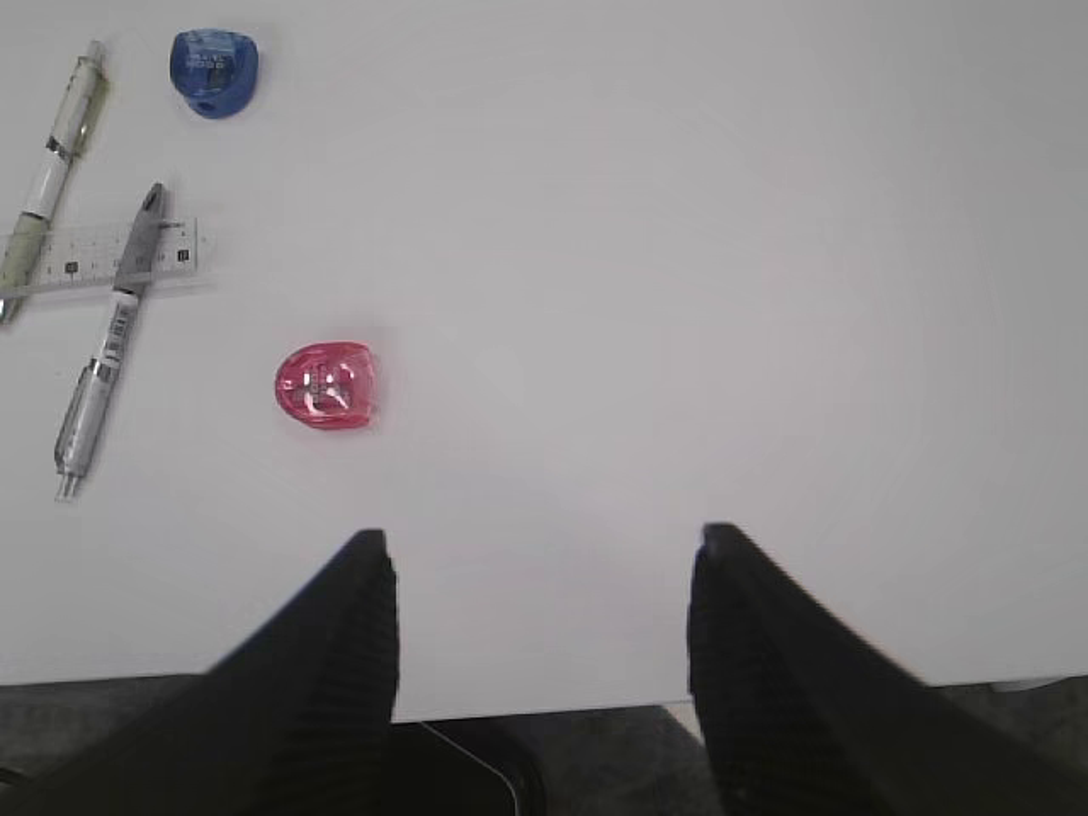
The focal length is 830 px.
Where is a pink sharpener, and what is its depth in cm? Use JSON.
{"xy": [323, 388], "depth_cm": 36.0}
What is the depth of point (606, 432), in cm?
37.1
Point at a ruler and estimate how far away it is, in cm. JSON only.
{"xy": [77, 255], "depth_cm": 38.1}
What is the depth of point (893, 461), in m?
0.367
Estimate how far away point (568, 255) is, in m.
0.390
